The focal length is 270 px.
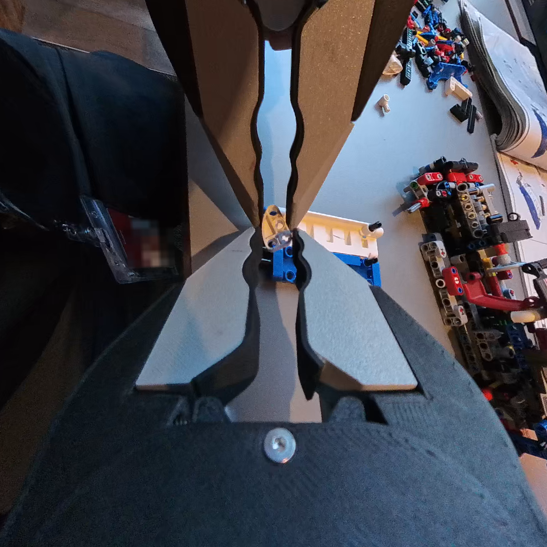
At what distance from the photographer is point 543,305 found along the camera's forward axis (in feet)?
0.579

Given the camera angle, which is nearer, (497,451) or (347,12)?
(497,451)

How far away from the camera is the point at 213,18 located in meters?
0.090

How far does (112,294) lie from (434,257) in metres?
0.258

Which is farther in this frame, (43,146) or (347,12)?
(43,146)

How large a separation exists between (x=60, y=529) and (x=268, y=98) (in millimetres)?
239

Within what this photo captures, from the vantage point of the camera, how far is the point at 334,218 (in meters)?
0.189

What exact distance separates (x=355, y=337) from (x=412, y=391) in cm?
1.8

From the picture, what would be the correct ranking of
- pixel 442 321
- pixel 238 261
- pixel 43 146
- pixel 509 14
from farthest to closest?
pixel 509 14 > pixel 442 321 > pixel 43 146 > pixel 238 261

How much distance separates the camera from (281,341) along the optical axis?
0.172 m

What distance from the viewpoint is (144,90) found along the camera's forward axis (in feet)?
0.919

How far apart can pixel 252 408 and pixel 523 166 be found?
1.461ft

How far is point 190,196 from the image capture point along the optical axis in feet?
0.543

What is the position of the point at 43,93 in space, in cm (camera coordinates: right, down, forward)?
(-17.0, -13.4, 19.7)

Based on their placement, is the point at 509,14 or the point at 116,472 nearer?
the point at 116,472

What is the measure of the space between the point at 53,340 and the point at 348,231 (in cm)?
21.4

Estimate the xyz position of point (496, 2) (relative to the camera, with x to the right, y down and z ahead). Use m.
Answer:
(0.397, -0.484, 0.448)

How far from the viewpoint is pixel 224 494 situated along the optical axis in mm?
46

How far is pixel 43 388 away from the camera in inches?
6.96

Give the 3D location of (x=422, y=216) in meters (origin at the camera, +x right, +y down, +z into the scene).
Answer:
(0.140, -0.055, 0.249)

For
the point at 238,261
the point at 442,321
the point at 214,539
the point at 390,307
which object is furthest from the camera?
the point at 442,321

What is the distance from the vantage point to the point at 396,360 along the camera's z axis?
0.071 m

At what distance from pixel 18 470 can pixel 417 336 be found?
0.807 feet
